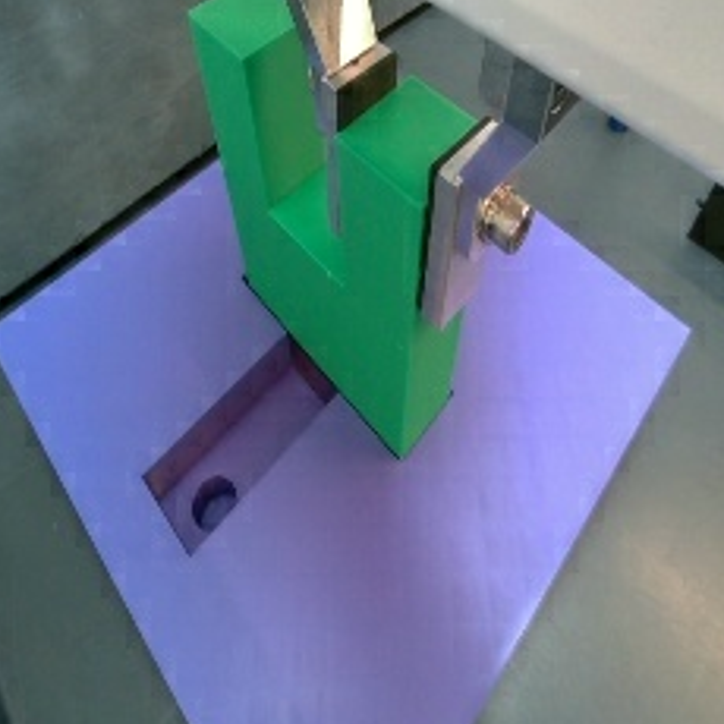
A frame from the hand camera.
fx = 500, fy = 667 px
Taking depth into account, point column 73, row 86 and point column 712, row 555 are 16.1 inches apart.
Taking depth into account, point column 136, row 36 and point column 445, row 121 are 11.0 inches apart.
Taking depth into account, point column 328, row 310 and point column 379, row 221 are 2.2 inches apart.
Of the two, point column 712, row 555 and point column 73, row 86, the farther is point column 73, row 86.
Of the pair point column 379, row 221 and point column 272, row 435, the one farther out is point column 272, row 435.
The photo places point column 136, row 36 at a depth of 12.7 inches.
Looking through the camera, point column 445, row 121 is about 5.3 inches away.
